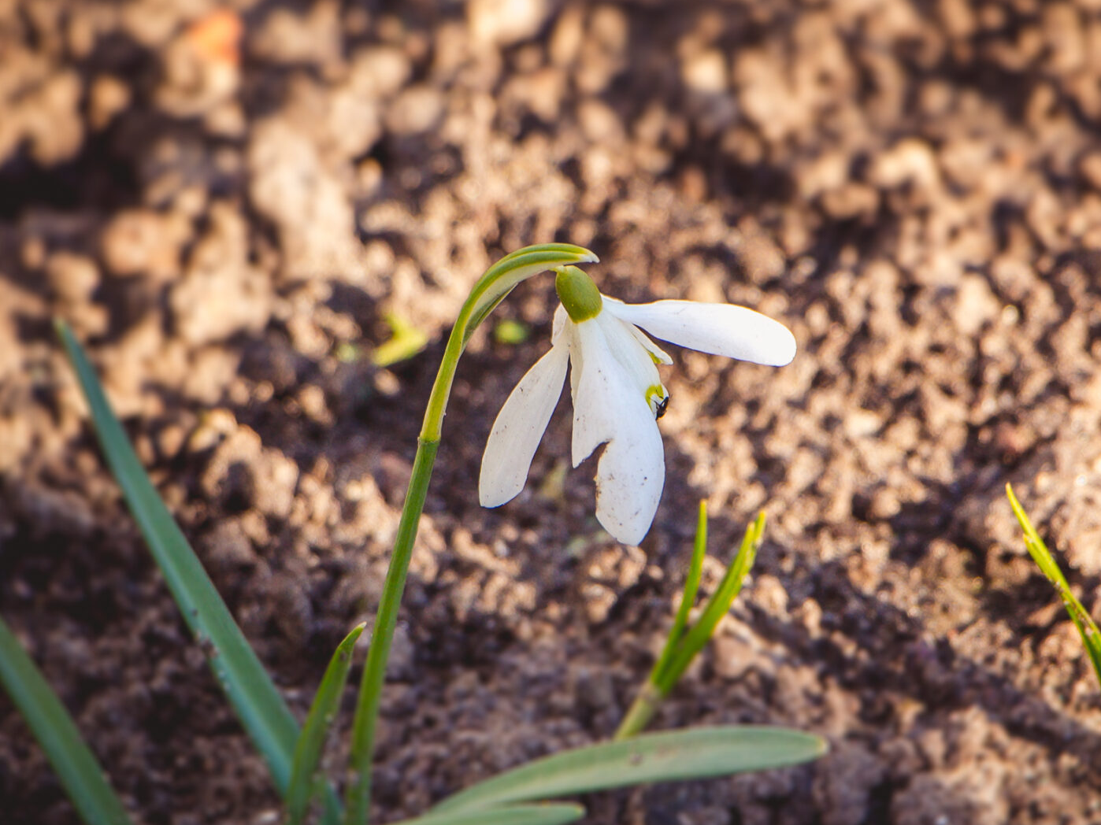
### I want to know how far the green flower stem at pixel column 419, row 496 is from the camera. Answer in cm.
17.9 cm

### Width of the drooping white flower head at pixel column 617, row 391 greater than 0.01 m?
Yes

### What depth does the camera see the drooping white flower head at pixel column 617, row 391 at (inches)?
6.8 in

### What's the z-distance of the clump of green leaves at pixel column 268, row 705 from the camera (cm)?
20.8 cm

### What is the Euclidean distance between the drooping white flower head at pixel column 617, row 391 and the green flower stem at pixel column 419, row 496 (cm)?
2.7 cm

